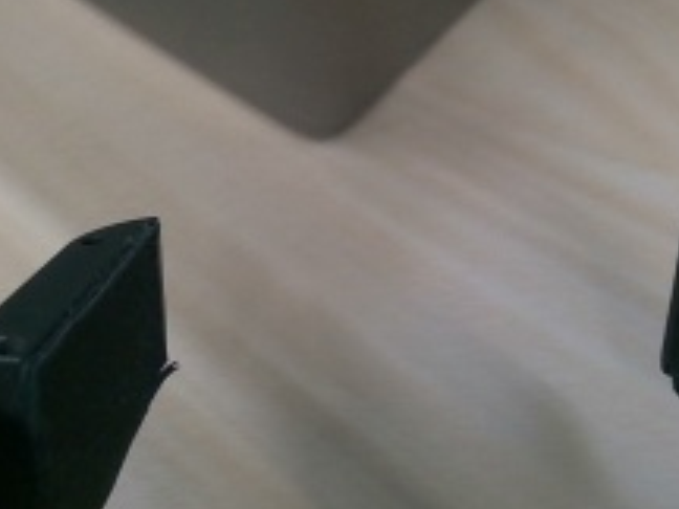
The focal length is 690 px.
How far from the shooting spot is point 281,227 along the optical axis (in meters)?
0.144

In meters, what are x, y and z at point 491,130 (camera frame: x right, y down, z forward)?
(0.034, -0.028, 0.152)

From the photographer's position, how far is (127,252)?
83 mm

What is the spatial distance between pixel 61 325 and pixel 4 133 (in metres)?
0.108

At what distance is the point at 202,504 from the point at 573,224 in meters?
0.090

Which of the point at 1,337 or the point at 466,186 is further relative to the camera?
the point at 466,186

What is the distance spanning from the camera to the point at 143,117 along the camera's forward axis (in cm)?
15.7

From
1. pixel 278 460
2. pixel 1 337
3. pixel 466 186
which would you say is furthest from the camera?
pixel 466 186

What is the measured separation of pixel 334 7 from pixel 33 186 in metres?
0.081

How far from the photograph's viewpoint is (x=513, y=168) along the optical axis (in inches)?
5.83

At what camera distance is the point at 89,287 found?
0.242ft

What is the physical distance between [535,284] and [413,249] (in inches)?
1.00

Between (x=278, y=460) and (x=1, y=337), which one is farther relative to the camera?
(x=278, y=460)

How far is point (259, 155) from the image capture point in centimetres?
15.1

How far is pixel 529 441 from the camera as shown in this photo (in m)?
0.124

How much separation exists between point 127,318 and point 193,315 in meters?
0.055

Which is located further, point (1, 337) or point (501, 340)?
point (501, 340)

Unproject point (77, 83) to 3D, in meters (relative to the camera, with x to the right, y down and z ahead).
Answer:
(-0.063, -0.041, 0.161)

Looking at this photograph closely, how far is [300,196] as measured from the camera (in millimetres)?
147

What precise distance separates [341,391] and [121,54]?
9.8cm

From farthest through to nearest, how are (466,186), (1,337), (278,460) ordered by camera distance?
1. (466,186)
2. (278,460)
3. (1,337)

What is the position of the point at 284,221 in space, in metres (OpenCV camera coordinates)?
(-0.012, -0.007, 0.144)

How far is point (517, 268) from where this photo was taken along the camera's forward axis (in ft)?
0.453
